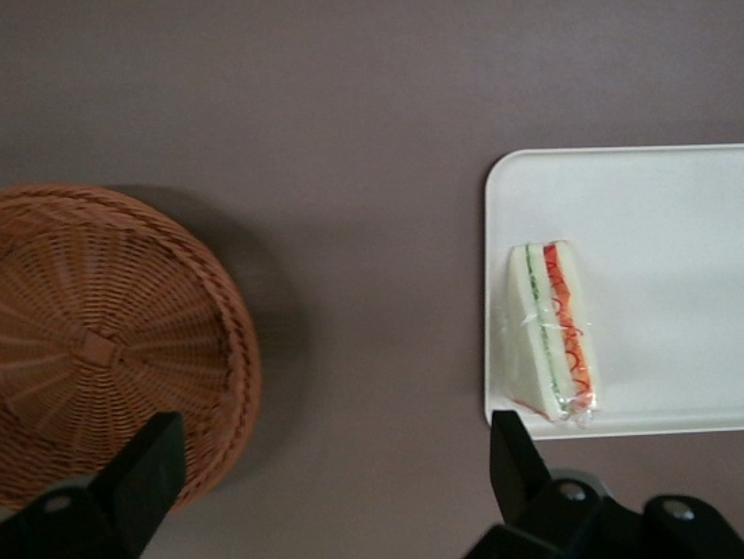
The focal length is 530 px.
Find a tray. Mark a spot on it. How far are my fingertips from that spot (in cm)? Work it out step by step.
Where the fingertips would meet: pixel (366, 411), depth: about 16.3 cm
Tray: pixel (706, 244), depth: about 46.4 cm
Ahead = object depth - fingertip depth = 46.4 - 16.3 = 30.1 cm
Right of the fingertips: about 27.8 cm
Down from the fingertips: about -5.0 cm
Straight-line distance = sqrt(ahead^2 + right^2 + down^2) = sqrt(30.1^2 + 27.8^2 + (-5.0)^2) = 41.3 cm
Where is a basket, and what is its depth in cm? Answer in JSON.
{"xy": [106, 322], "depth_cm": 44.7}
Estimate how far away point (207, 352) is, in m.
0.456
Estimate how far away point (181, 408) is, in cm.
46.6
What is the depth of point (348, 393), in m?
0.487
